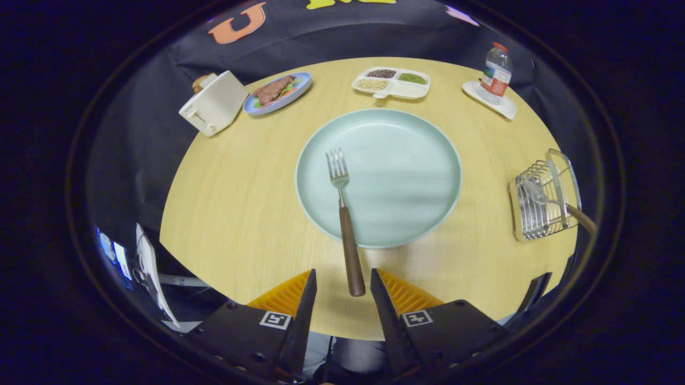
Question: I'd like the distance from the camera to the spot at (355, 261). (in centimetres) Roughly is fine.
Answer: 14 cm.

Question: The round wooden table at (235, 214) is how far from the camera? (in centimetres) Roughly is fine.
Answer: 24 cm.

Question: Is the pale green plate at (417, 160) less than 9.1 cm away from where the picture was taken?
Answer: No.

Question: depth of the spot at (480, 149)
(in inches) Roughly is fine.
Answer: 8 in.

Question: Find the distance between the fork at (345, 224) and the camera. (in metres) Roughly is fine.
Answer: 0.17 m.

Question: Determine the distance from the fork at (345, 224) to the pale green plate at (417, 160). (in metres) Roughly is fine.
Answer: 0.13 m.

